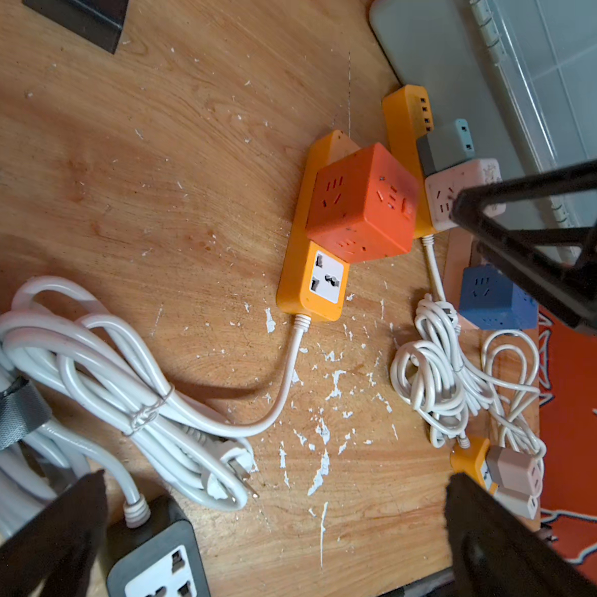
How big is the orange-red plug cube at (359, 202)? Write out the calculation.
Real span: about 7.7 cm
Edge pixels: (312, 196), (415, 210)
Apparent span = sqrt((415 - 312)^2 + (210 - 196)^2) = 104 px
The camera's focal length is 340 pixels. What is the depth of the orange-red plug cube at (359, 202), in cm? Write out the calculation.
Distance from the camera = focal length * real span / apparent span = 340 * 7.7 / 104 = 25.2 cm
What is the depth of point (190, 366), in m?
0.239
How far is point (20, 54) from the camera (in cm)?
19.1
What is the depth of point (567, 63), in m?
0.320
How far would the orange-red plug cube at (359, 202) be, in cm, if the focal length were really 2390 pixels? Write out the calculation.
Distance from the camera = focal length * real span / apparent span = 2390 * 7.7 / 104 = 177.0 cm
